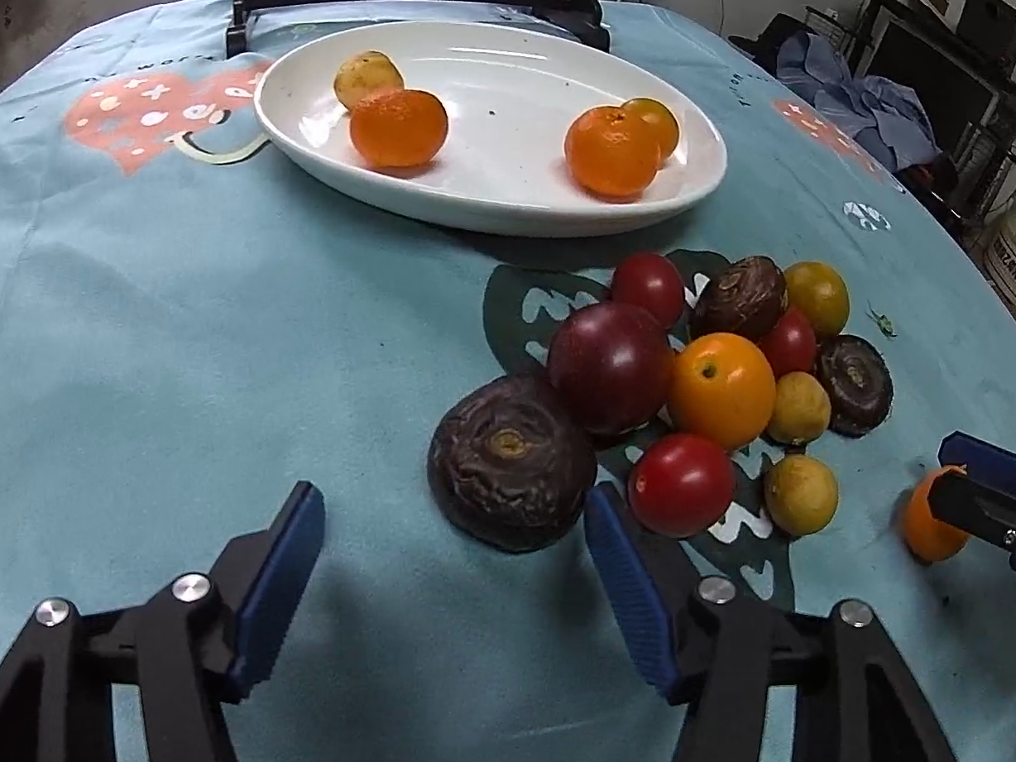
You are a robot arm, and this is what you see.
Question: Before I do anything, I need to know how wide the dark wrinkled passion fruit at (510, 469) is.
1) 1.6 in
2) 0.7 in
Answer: 1) 1.6 in

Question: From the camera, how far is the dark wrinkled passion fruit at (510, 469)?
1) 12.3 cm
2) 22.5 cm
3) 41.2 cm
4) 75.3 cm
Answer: 1) 12.3 cm

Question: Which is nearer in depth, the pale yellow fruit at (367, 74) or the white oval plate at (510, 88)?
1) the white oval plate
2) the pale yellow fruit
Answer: 2) the pale yellow fruit

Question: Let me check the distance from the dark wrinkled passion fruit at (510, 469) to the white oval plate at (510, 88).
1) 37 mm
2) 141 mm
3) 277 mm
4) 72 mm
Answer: 3) 277 mm

